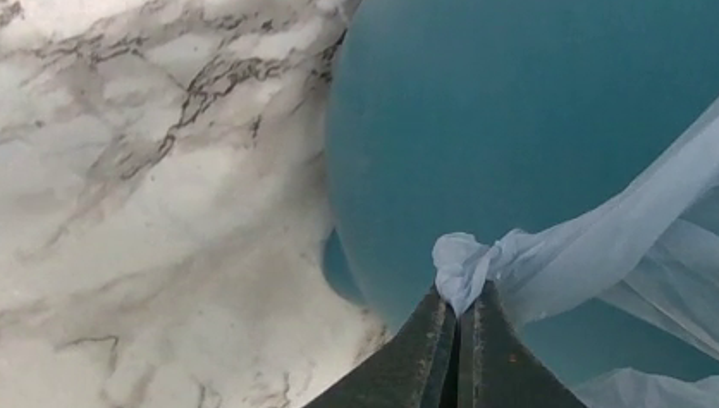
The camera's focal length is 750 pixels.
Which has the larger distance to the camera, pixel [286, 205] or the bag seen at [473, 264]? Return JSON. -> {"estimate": "pixel [286, 205]"}
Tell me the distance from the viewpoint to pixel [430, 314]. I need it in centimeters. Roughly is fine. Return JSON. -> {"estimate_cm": 12}
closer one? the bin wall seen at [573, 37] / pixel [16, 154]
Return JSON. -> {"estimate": "bin wall seen at [573, 37]"}
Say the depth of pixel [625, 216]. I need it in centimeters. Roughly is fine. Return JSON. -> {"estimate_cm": 13}
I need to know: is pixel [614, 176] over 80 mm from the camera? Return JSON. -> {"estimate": true}
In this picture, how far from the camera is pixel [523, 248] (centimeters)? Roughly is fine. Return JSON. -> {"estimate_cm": 14}
